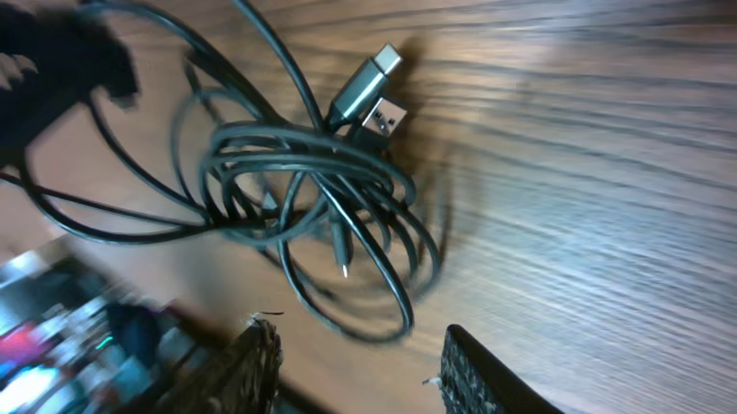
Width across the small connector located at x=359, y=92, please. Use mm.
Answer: 12 mm
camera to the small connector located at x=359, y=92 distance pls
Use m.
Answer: 0.14 m
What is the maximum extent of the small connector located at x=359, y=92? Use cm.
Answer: 4 cm
